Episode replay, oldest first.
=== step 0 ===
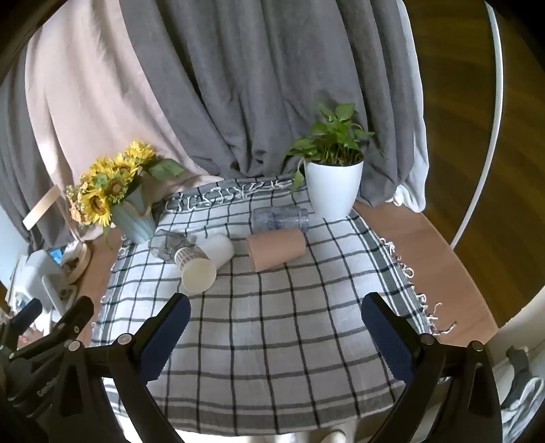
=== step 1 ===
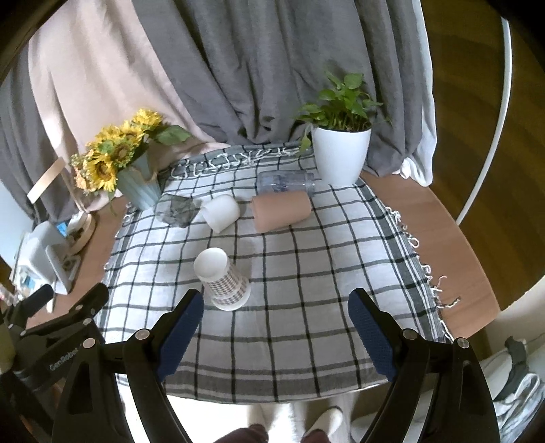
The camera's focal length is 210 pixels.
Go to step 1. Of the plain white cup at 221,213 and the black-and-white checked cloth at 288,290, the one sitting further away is the plain white cup.
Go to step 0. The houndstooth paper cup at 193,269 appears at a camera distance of 36.4 cm.
